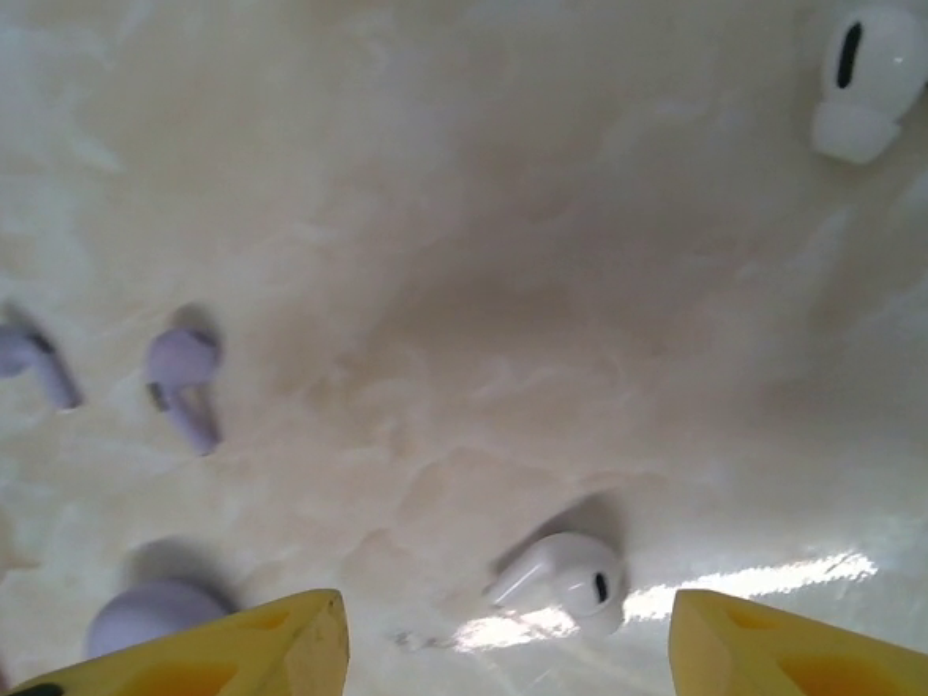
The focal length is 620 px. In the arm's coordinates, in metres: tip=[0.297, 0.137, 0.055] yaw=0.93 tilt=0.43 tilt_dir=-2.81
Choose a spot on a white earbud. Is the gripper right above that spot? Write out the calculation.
White earbud: pixel (584, 572)
Where the gripper would land: (582, 504)
Gap right in the picture: about 0.003 m
Gap up in the picture: about -0.011 m
Picture right, in the arm's axes = (cos(yaw), sin(yaw)) = (cos(0.93), sin(0.93)) = (0.598, 0.802)
Picture up, in the arm's axes = (-sin(yaw), cos(yaw)) = (-0.802, 0.598)
Move = gap right * picture right + gap up * picture up = 0.003 * (0.598, 0.802) + (-0.011) * (-0.802, 0.598) = (0.011, -0.004) m
Target = tip + move = (0.297, 0.137) + (0.011, -0.004) = (0.308, 0.133) m
Length of the move = sqrt(0.011^2 + (-0.004)^2) = 0.012 m
Lined up (within 0.02 m)? 0.012 < 0.02, so yes
